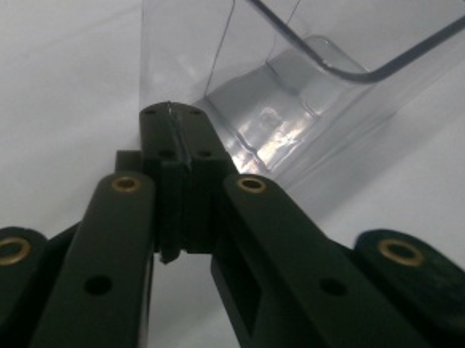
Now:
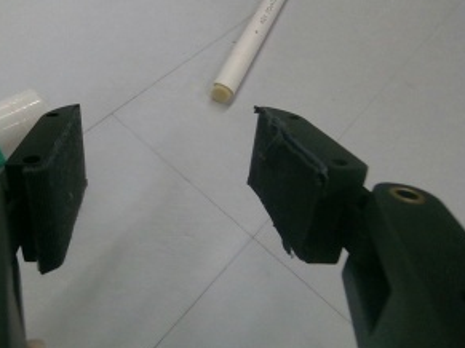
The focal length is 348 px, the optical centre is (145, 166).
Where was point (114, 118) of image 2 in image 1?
out of view
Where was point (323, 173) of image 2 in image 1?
on the gripper
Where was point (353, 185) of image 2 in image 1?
on the gripper
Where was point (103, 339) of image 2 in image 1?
out of view
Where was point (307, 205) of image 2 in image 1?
on the gripper
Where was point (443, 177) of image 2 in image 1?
out of view
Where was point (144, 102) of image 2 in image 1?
out of view
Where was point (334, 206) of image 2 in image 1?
on the gripper
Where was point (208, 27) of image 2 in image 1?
out of view
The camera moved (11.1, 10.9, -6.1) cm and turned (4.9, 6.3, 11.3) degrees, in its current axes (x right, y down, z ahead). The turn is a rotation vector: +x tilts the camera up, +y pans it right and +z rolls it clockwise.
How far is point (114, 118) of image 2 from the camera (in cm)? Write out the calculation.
Match in image 1: out of view, so can't triangulate
Depth by eye ≈ 17.9 cm
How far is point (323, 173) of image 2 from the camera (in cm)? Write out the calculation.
Match in image 1: it moves with the camera, so can't triangulate
Depth by eye ≈ 7.8 cm
